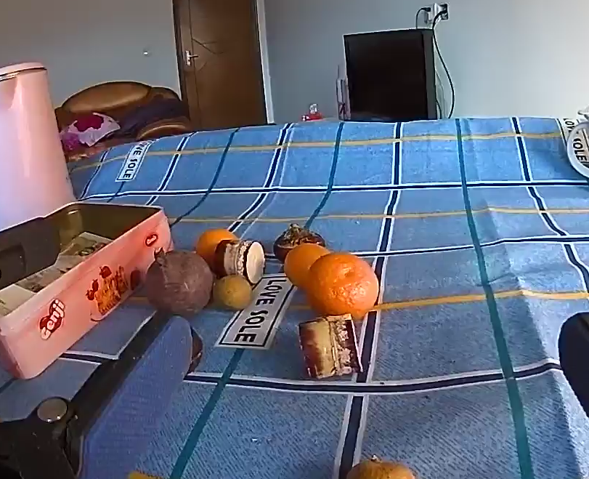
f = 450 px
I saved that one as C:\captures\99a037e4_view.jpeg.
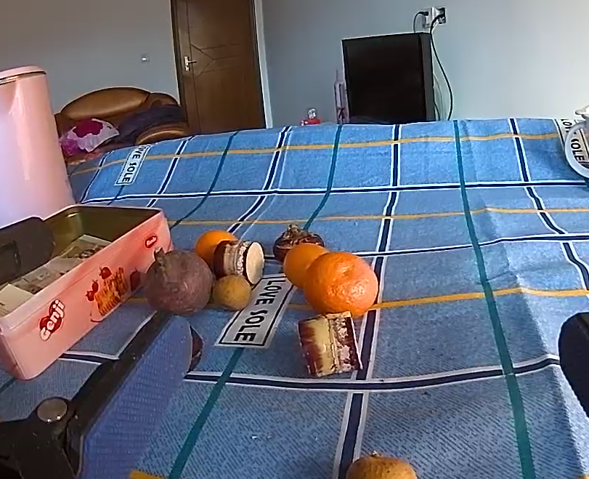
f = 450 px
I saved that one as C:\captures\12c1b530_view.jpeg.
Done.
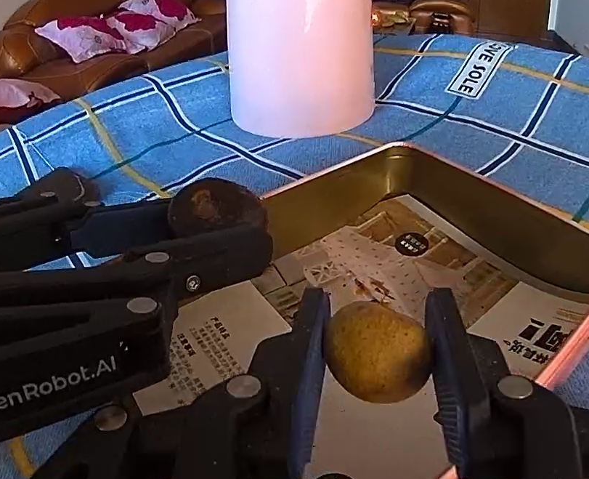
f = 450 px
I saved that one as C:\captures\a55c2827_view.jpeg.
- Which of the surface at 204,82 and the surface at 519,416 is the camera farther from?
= surface at 204,82
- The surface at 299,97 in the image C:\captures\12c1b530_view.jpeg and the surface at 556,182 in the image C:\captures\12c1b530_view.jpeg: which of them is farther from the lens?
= surface at 299,97 in the image C:\captures\12c1b530_view.jpeg
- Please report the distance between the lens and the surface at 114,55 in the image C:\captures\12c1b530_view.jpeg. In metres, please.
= 3.94
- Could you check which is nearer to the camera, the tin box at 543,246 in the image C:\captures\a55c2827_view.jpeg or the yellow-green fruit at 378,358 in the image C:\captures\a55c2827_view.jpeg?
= yellow-green fruit
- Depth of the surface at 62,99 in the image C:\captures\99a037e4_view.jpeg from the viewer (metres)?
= 3.88
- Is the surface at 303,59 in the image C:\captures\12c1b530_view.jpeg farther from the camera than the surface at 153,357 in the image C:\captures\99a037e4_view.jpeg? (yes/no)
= yes
